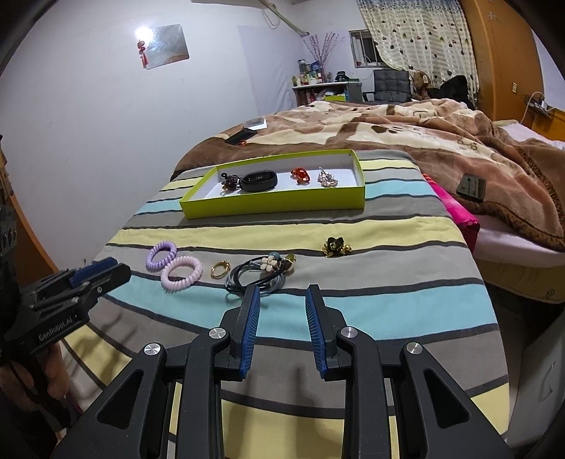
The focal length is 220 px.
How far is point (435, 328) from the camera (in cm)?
12.6
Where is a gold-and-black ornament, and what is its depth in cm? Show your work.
Pixel: (335, 246)
Edge pixels: (323, 247), (348, 245)
Size in pixels = √((348 − 323)² + (247 − 245)²) = 25 px
Physical size ≈ 2.6 cm
Distance from the camera = focal length × physical size / size in pixels = 220 × 2.6 / 25 = 22.9 cm
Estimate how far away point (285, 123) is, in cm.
102.3
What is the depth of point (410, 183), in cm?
29.1
